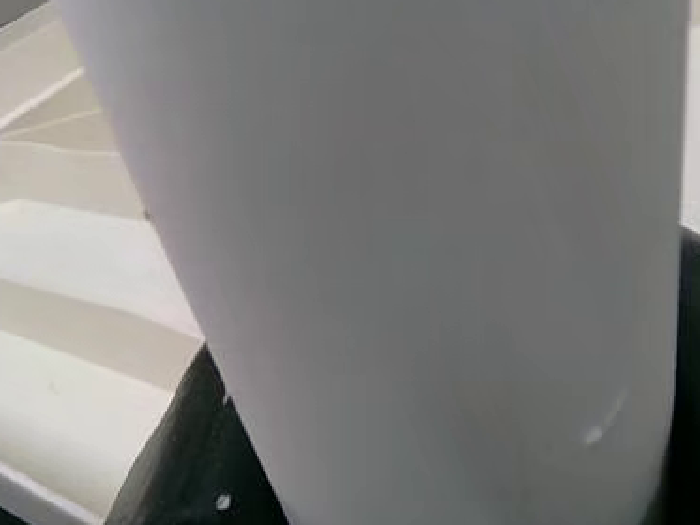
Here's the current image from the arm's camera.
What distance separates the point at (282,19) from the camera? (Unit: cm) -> 4.9 cm.
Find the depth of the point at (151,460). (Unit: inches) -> 2.6 in.
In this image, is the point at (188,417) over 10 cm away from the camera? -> No.
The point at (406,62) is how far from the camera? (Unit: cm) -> 5.0 cm.
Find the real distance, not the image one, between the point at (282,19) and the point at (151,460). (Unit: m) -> 0.039 m.
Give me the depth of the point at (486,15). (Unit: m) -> 0.049 m.
